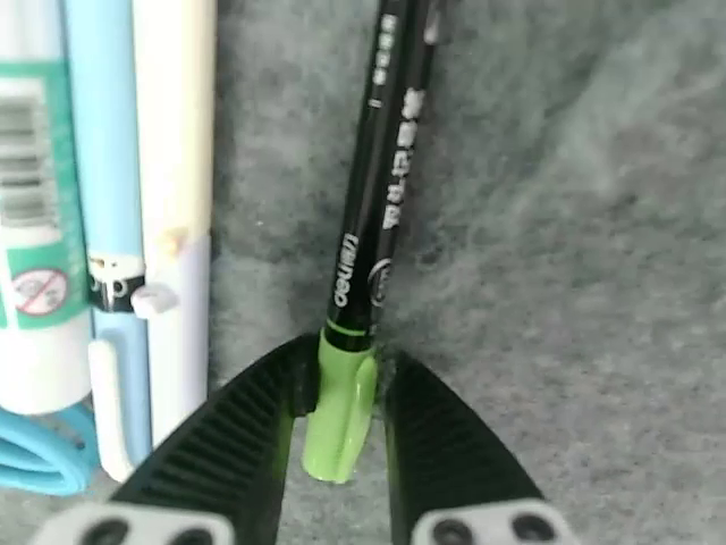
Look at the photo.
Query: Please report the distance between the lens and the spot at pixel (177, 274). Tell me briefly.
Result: 4.1 inches, roughly.
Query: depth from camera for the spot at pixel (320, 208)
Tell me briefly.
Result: Maybe 4.1 inches.
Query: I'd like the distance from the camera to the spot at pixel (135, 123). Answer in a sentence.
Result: It's about 3.6 inches away.
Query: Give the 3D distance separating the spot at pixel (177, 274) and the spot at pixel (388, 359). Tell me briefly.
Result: roughly 2.0 inches
